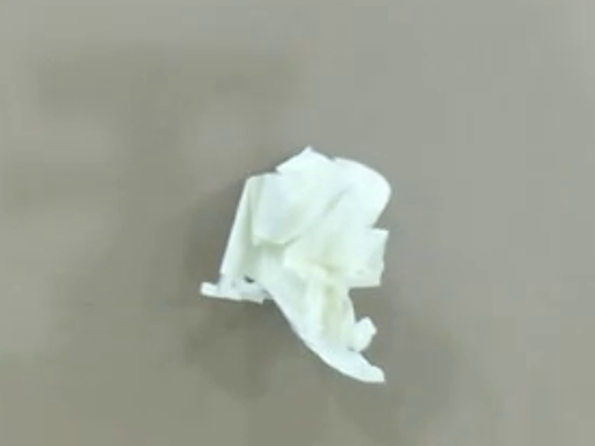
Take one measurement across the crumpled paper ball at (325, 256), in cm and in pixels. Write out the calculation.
Actual size ≈ 5.5 cm
Opposite edges: (293, 330), (364, 167)
Size in the image = √((364 - 293)² + (330 - 167)²) = 178 px
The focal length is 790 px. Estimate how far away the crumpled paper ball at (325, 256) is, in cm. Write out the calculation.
Depth = focal length × actual size / size in the image = 790 × 5.5 / 178 = 24.4 cm
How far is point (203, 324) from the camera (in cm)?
25.1
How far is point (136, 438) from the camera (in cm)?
25.3
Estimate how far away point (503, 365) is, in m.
0.269
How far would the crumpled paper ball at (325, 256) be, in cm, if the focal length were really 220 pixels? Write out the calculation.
Depth = focal length × actual size / size in the image = 220 × 5.5 / 178 = 6.8 cm
